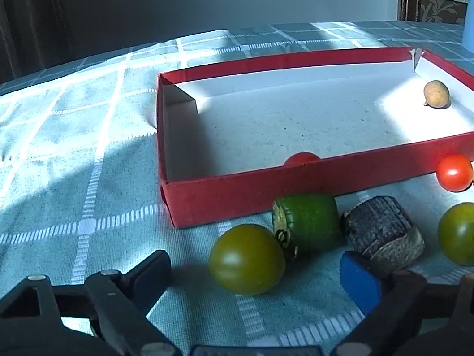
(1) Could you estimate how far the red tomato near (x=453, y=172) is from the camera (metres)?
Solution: ~0.199m
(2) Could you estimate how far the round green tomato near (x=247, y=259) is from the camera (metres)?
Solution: ~0.142m
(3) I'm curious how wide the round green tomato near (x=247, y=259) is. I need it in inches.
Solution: ~1.3in
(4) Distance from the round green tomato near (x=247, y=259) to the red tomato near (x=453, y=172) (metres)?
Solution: ~0.154m
